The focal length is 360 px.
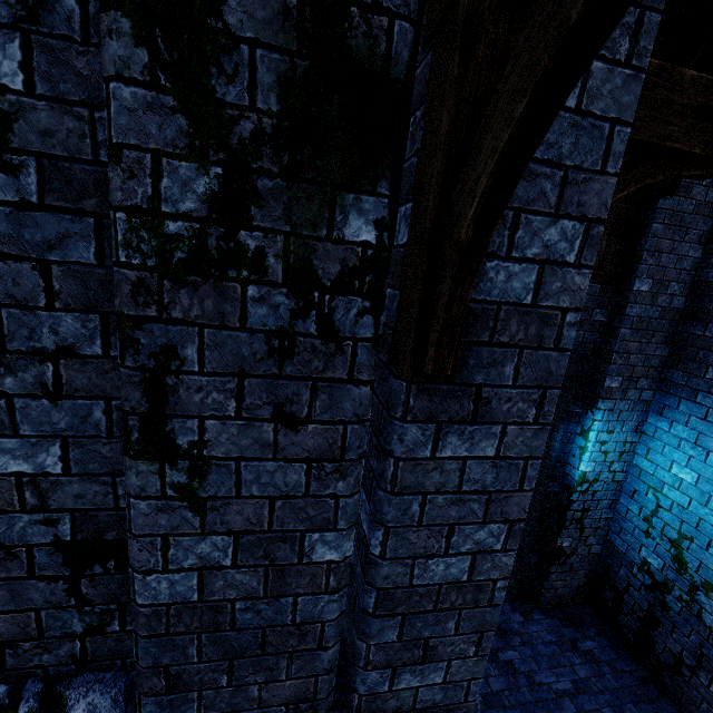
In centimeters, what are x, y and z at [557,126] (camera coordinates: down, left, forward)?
(-88, -77, 137)

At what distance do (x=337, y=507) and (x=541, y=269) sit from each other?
4.55ft

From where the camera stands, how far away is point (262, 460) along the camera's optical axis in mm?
1510

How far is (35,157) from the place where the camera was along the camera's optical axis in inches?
52.4

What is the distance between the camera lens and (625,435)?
19.2 ft

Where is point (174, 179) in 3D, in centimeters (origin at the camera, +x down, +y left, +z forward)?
(-59, 60, 118)

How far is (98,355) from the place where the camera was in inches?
61.1

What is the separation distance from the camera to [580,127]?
1.39 meters

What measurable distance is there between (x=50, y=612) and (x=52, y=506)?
2.08 feet

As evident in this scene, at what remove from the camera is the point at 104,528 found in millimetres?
1764

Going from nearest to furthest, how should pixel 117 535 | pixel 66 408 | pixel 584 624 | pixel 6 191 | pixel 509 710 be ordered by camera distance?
pixel 6 191
pixel 66 408
pixel 117 535
pixel 509 710
pixel 584 624

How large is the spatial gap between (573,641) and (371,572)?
6.69 meters

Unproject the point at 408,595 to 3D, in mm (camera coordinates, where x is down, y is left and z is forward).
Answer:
(1252, -271, 1867)

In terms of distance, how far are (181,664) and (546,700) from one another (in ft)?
19.8

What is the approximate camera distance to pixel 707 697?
4.92 m

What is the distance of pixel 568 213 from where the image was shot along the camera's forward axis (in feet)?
4.83

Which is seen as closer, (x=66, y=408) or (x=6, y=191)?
(x=6, y=191)

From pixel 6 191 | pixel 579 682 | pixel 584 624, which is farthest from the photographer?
pixel 584 624

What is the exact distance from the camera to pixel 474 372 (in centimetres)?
159

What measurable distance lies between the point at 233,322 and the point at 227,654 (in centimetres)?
165

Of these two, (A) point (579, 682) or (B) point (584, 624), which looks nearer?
(A) point (579, 682)

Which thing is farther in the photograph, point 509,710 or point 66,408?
point 509,710

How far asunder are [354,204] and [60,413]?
5.14 feet
